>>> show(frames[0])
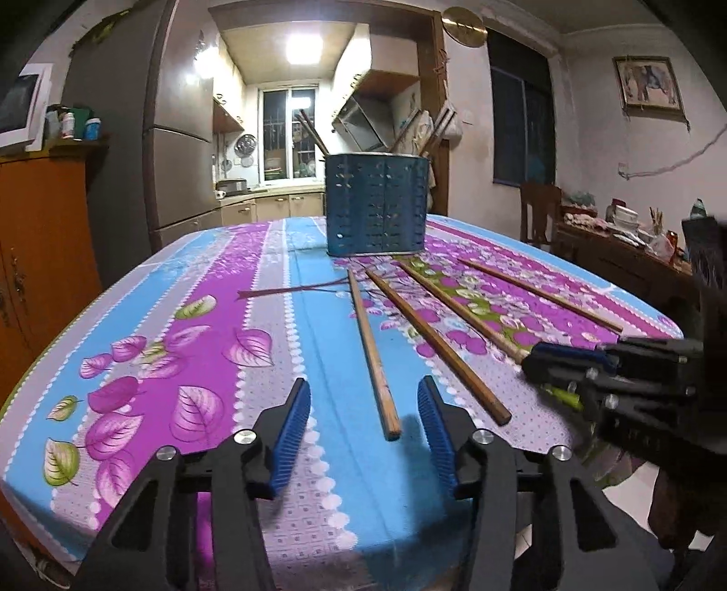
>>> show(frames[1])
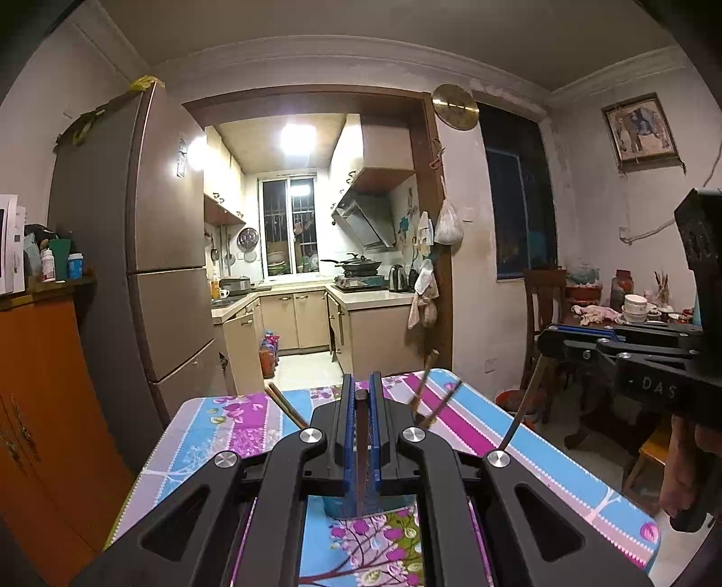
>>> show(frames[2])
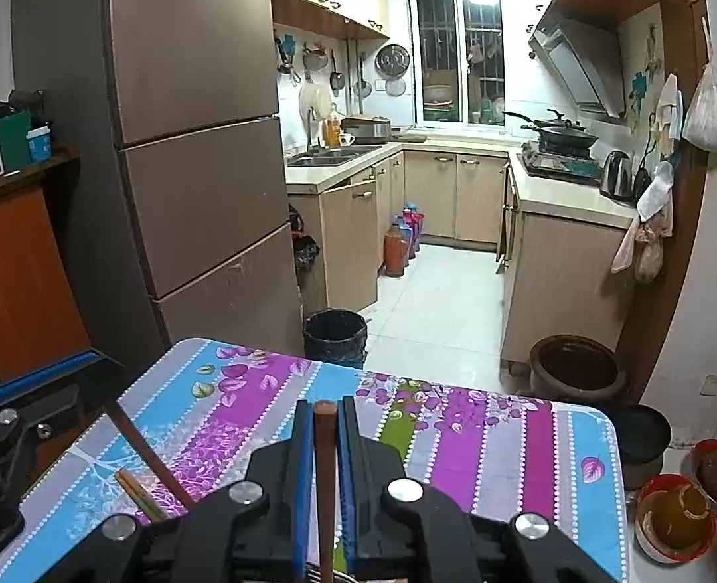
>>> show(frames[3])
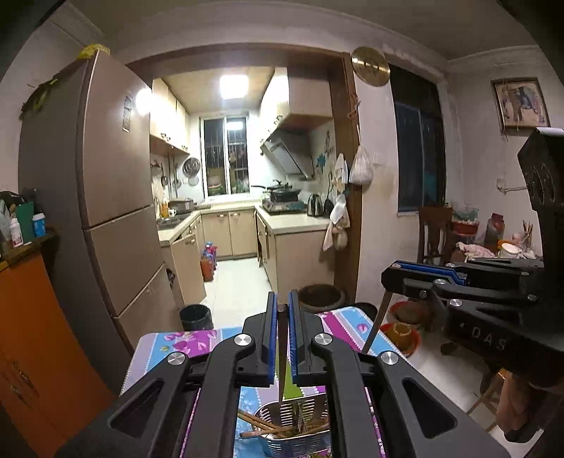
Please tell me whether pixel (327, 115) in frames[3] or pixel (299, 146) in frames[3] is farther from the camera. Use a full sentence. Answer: Ranking pixel (327, 115) in frames[3] and pixel (299, 146) in frames[3] by depth, the farther comes out as pixel (299, 146) in frames[3].
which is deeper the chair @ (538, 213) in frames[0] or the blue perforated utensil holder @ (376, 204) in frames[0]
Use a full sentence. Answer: Checking the chair @ (538, 213) in frames[0] against the blue perforated utensil holder @ (376, 204) in frames[0], the farther from the camera turns out to be the chair.
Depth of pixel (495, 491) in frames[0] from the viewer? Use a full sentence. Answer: Measured from the camera, pixel (495, 491) in frames[0] is 5.1 centimeters away.
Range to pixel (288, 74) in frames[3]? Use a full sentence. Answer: In camera coordinates, pixel (288, 74) in frames[3] has a depth of 131.8 centimeters.
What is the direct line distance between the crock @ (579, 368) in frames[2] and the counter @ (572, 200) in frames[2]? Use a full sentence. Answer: In the real scene, the crock @ (579, 368) in frames[2] and the counter @ (572, 200) in frames[2] are separated by 65.7 centimeters, point to point.
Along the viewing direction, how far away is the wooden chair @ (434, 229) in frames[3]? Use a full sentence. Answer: The wooden chair @ (434, 229) in frames[3] sits 160.7 centimeters from the camera.
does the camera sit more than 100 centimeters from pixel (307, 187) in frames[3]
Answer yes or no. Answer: Yes.
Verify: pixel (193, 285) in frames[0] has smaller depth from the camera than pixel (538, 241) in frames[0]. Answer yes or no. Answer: Yes.
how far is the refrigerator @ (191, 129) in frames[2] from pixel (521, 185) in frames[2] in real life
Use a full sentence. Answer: Measured point to point, pixel (521, 185) in frames[2] and the refrigerator @ (191, 129) in frames[2] are 132.1 centimeters apart.
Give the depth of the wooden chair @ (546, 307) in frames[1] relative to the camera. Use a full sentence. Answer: The wooden chair @ (546, 307) in frames[1] lies at roughly 170.5 centimeters from the camera.
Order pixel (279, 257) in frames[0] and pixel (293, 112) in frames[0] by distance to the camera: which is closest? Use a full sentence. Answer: Between pixel (279, 257) in frames[0] and pixel (293, 112) in frames[0], the one that comes first in depth is pixel (279, 257) in frames[0].
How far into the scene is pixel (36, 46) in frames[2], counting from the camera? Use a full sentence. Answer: The distance between the lens and pixel (36, 46) in frames[2] is 67.7 centimeters.
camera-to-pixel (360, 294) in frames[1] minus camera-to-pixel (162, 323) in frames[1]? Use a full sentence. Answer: The distance from the camera to pixel (360, 294) in frames[1] minus the distance to pixel (162, 323) in frames[1] comes out to 139.1 centimeters.
